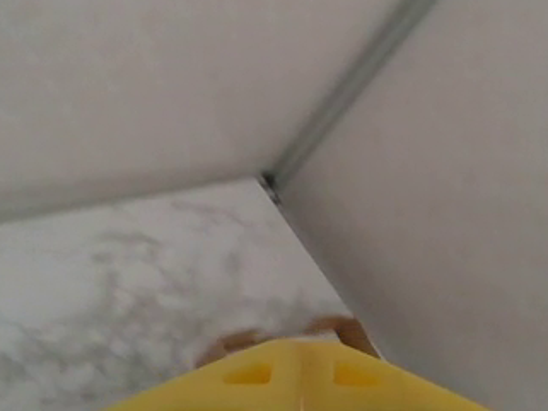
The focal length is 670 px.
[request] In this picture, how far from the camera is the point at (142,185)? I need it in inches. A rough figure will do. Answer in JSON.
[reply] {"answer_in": 34}
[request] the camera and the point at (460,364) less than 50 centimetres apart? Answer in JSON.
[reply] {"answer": false}
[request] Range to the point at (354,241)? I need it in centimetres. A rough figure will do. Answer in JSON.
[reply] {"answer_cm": 99}
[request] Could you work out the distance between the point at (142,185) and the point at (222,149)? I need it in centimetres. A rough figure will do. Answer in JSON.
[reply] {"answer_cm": 12}
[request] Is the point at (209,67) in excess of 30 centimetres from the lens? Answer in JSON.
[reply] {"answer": true}
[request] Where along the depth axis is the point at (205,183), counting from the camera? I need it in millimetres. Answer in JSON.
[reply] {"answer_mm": 930}
